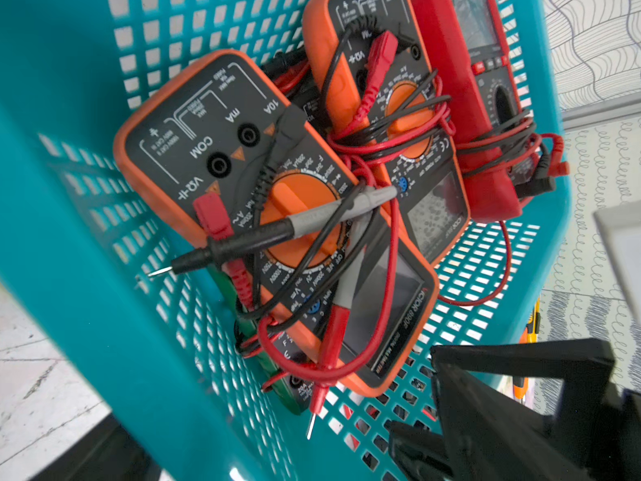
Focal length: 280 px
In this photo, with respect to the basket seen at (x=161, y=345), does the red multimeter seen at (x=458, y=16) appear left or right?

right

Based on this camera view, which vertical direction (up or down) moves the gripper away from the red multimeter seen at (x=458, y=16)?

down

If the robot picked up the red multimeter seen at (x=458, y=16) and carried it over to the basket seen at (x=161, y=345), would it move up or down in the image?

down

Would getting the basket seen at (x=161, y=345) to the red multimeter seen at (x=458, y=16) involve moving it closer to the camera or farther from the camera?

farther

